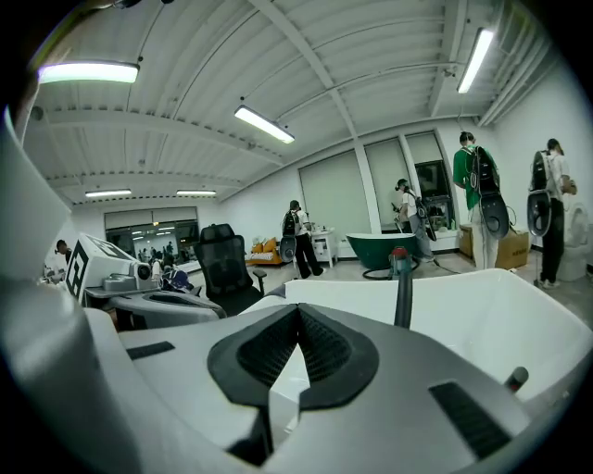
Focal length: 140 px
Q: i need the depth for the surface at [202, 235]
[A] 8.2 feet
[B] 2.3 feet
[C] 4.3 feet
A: C
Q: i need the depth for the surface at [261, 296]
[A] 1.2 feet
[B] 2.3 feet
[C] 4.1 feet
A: C
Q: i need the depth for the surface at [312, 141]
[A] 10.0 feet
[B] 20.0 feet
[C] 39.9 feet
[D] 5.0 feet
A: A
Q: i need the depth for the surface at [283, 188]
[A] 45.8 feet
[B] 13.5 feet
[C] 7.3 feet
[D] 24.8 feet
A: B
